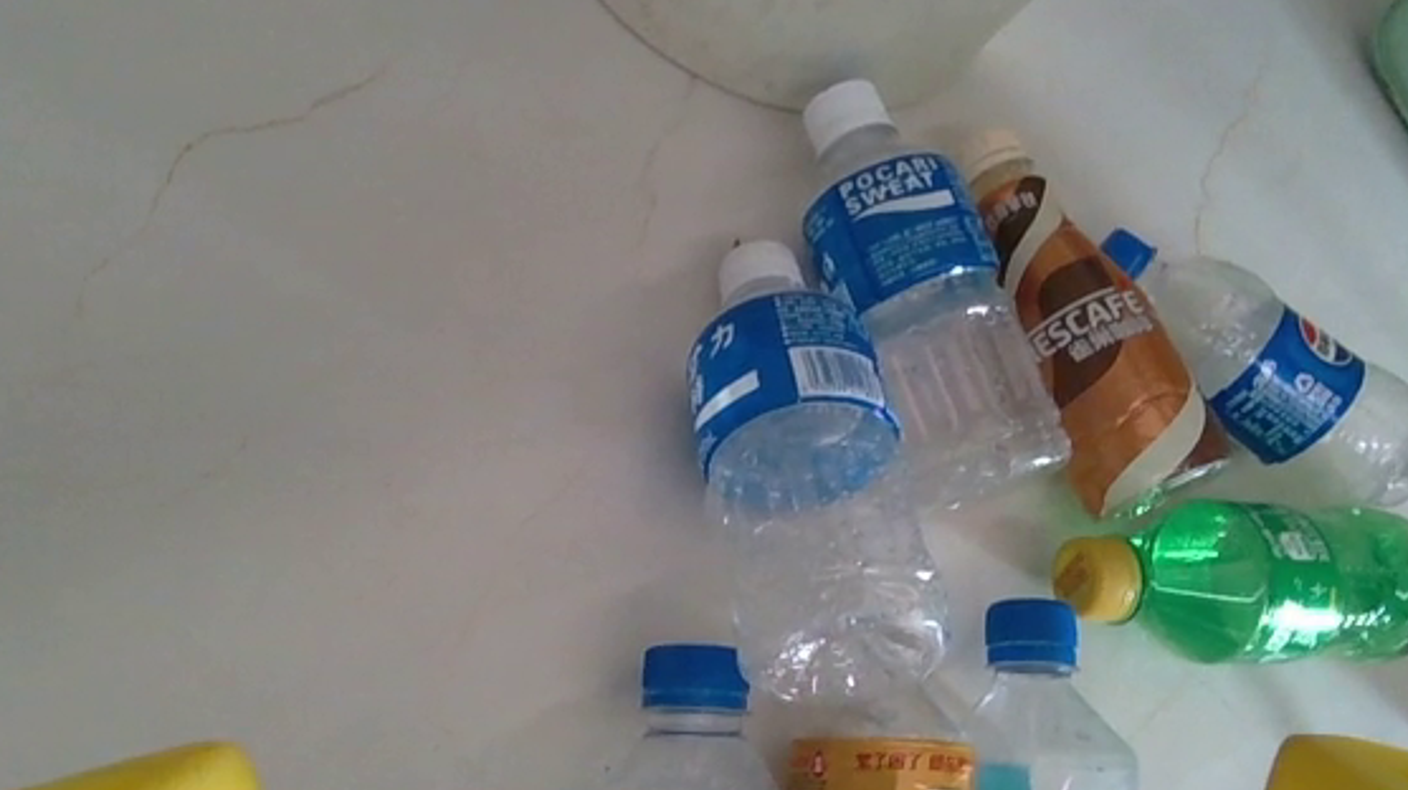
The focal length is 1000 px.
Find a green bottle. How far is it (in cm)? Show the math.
Location: (1234, 581)
Edges: (1254, 505), (1254, 662)
Size in the image = 662 - 505 = 157 px
Real size ≈ 5.7 cm
Distance from the camera = focal length * real size / size in the image = 1000 * 5.7 / 157 = 36.3 cm
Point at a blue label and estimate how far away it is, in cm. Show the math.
Location: (897, 226)
Edges: (817, 255), (971, 204)
Size in the image = sqrt((971 - 817)^2 + (255 - 204)^2) = 162 px
Real size ≈ 5.7 cm
Distance from the camera = focal length * real size / size in the image = 1000 * 5.7 / 162 = 35.2 cm
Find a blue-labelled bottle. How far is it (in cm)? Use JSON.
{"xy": [834, 581], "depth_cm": 29.1}
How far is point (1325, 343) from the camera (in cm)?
39.9
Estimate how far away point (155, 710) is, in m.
0.27
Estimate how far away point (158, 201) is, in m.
0.32
